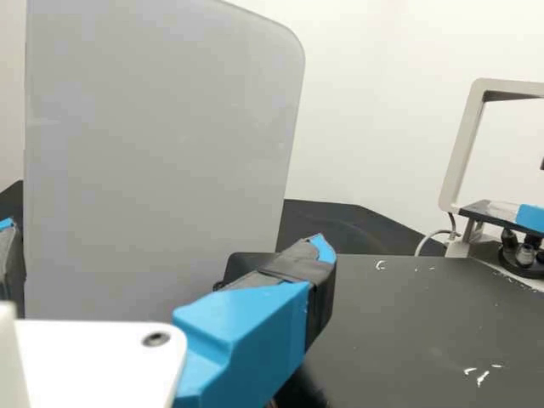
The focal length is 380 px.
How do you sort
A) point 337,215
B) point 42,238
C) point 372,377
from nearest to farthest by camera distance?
point 372,377
point 42,238
point 337,215

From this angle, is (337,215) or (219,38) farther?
(337,215)

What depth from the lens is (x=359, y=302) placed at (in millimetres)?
281

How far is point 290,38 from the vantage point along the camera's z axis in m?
0.327

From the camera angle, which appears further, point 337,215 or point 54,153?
point 337,215

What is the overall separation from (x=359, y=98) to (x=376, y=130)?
0.100m

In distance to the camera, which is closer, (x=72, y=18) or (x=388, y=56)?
(x=72, y=18)

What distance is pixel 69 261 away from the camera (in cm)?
28.6

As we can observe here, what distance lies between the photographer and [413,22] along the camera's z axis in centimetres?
97.5

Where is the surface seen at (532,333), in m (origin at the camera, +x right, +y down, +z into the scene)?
(0.185, 0.091, 0.273)

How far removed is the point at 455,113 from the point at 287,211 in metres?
0.449

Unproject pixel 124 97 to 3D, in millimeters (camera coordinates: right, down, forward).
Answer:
(-105, -78, 278)

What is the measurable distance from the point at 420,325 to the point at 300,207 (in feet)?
2.018

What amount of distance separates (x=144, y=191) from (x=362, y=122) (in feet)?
2.874

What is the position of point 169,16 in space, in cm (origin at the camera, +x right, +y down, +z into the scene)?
(-7.2, -13.5, 27.5)

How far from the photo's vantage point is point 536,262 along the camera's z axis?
441mm

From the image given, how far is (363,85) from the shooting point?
3.412 feet

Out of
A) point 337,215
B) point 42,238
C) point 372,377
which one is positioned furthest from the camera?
point 337,215

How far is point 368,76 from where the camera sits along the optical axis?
1.040 metres

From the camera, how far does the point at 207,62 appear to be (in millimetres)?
300

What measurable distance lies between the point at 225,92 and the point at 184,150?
0.058m

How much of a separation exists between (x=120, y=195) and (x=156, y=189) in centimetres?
2.8

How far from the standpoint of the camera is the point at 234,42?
0.304m
